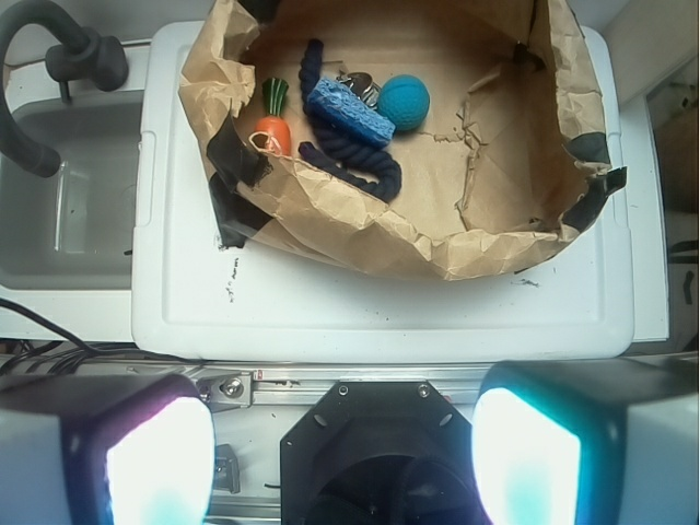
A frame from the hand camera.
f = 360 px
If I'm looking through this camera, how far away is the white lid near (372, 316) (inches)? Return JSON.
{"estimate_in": 11.4}
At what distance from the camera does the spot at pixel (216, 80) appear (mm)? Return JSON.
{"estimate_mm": 201}
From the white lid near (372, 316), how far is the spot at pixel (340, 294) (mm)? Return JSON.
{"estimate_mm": 31}
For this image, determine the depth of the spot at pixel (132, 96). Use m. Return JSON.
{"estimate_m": 0.349}
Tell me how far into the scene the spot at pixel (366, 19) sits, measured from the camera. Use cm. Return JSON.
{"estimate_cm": 28.4}
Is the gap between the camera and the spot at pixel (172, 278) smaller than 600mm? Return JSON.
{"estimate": true}
